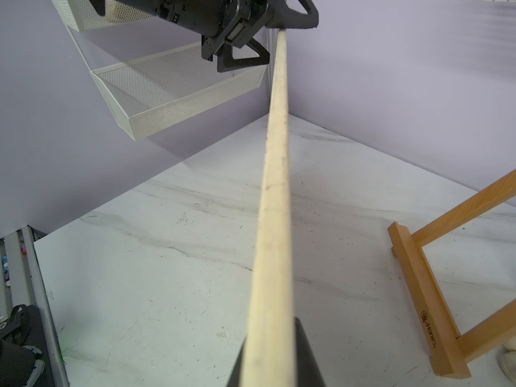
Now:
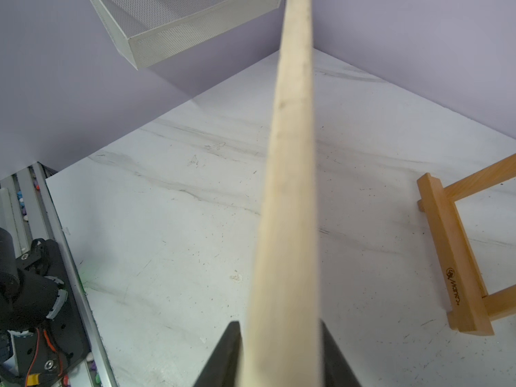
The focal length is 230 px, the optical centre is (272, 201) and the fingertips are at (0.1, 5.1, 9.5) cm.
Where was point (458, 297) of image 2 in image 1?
[433, 340]
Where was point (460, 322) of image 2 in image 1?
[439, 366]
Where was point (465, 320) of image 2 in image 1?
[443, 362]
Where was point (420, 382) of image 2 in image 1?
out of view
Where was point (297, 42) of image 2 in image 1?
[278, 141]
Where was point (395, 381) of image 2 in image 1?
out of view
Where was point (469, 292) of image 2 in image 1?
[442, 334]
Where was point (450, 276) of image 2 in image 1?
[424, 319]
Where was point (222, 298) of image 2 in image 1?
[209, 358]
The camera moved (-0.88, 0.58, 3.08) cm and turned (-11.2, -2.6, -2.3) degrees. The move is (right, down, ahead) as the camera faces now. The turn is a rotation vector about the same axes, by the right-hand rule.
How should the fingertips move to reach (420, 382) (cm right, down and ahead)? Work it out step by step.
Match in image 1: out of view, so can't triangulate
Estimated depth ~ 25.5 cm
Right of the camera ~ 16.4 cm
Down from the camera ~ 18.8 cm
Offset = (right, down, depth) - fingertips = (16.4, 18.8, 25.5) - (0.1, 5.1, 9.5) = (16.3, 13.7, 16.0) cm
Is that point where the fingertips would close? no
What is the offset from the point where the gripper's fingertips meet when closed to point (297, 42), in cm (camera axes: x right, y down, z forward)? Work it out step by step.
Match in image 1: (278, 141)
Lens distortion: small, but non-square pixels can throw off triangulation
Estimated depth ~ 14.8 cm
Right of the camera ~ 1.6 cm
Down from the camera ~ -9.5 cm
Offset = (right, down, depth) - fingertips = (1.6, -9.5, 14.8) - (0.1, 5.1, 9.5) = (1.5, -14.6, 5.3) cm
Is that point where the fingertips would close? no
